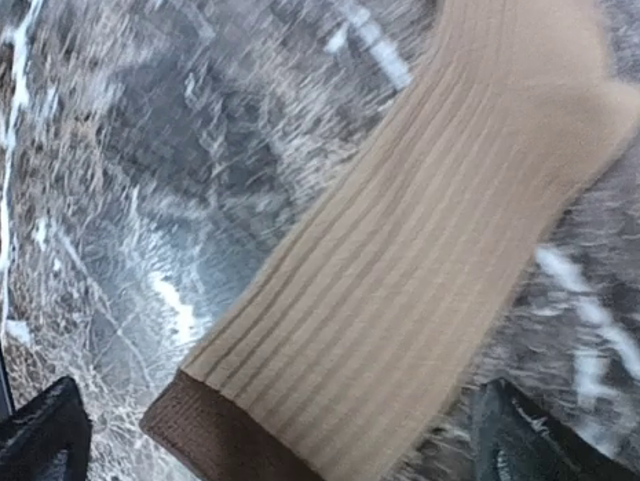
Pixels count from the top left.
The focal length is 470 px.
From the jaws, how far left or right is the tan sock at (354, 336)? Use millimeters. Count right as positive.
22
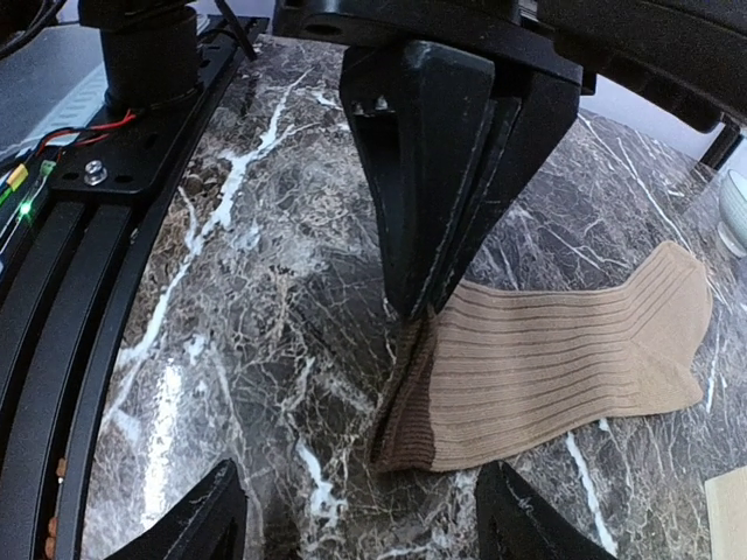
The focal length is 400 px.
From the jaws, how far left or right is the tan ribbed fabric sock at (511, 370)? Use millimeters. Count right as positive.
67
